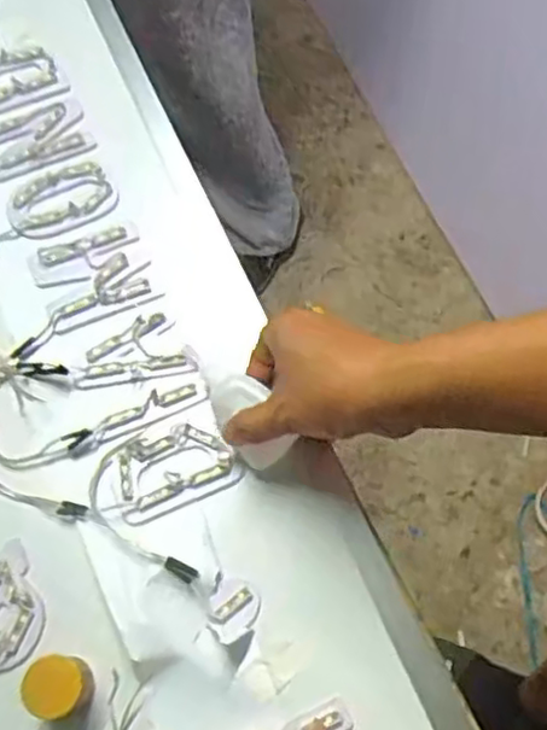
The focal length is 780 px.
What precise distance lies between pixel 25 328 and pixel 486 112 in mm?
1655

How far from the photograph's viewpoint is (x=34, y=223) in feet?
1.933

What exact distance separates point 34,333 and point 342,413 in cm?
25.1

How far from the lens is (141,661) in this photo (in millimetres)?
468

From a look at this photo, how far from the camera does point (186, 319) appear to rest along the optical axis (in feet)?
1.835

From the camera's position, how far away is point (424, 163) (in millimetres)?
2107

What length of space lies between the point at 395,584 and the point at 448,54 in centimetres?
157.3

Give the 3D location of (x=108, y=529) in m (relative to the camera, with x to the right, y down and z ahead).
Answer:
(-0.106, 0.105, 0.500)

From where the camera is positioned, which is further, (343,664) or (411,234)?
(411,234)

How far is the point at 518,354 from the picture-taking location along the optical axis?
0.376m

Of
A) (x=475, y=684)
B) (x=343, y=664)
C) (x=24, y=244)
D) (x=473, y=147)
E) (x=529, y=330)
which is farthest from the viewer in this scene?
(x=473, y=147)

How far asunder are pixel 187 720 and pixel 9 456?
20.4 cm

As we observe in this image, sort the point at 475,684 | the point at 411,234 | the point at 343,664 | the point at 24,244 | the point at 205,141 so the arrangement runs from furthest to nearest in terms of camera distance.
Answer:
the point at 411,234
the point at 205,141
the point at 475,684
the point at 24,244
the point at 343,664

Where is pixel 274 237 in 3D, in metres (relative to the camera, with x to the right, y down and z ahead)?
(0.002, -0.225, 1.380)

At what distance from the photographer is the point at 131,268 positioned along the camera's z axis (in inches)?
22.62

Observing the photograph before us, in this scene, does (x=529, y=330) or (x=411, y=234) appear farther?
(x=411, y=234)

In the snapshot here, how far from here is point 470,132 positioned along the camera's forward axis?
6.461ft

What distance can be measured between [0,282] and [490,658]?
3.144 ft

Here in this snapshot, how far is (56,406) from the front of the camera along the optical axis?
0.534 meters

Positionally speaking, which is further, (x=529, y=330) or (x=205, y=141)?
(x=205, y=141)

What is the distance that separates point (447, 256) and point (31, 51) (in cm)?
94.4

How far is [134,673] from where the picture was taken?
18.39 inches

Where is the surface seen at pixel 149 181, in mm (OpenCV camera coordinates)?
(-95, -141, 604)
